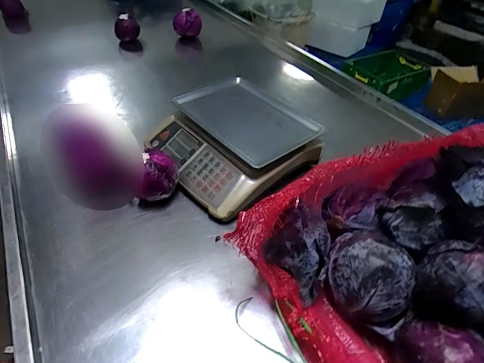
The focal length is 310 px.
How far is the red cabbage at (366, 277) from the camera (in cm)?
49.5
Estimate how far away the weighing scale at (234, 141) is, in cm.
78.7
